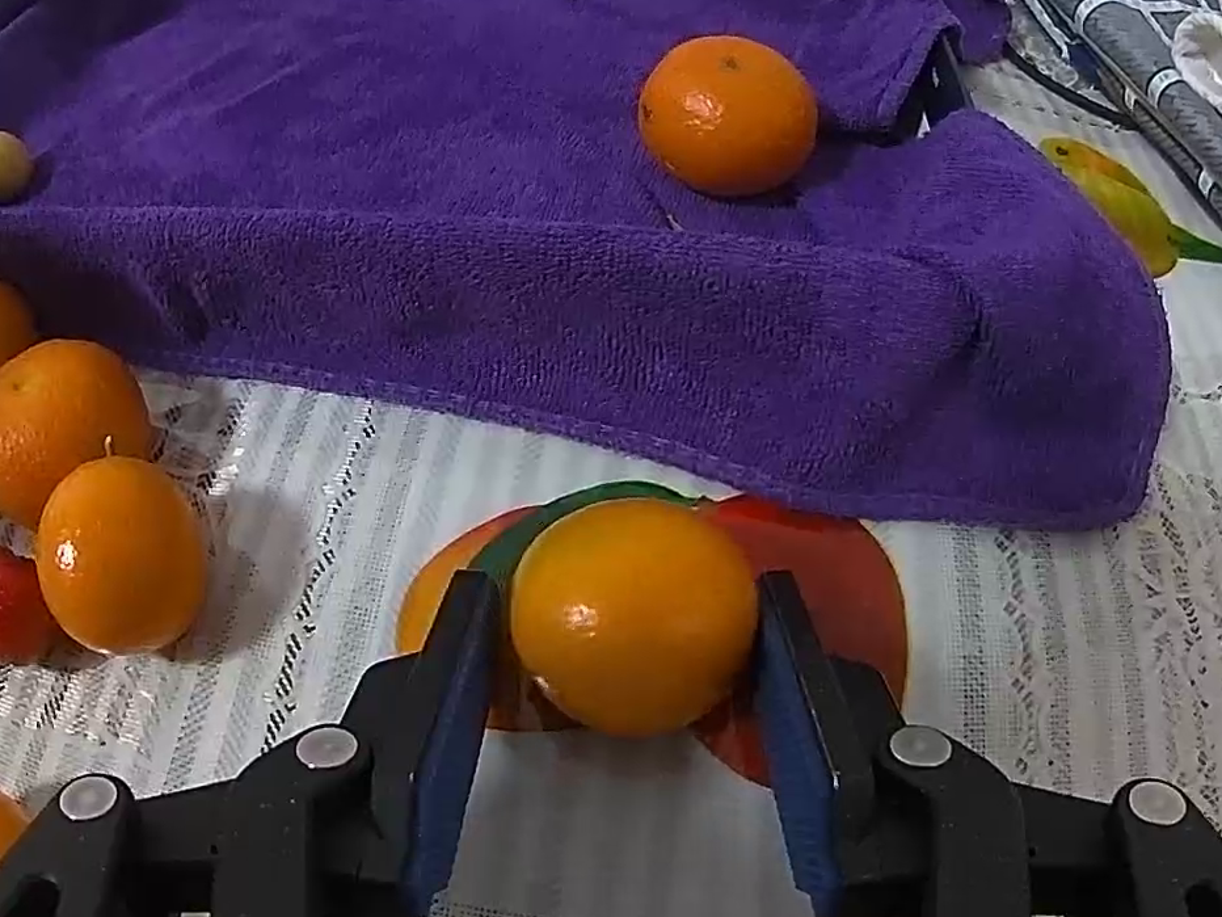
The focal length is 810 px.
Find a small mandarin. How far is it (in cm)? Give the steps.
Location: (725, 114)
Endpoints: (658, 63), (800, 170)
Apparent size = sqrt((800 - 658)^2 + (170 - 63)^2) = 178 px
Actual size: about 4.0 cm
Distance = focal length * actual size / apparent size = 810 * 4.0 / 178 = 18.2 cm
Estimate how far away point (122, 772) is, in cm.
10.6
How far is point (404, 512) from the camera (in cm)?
13.9
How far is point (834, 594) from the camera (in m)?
0.127
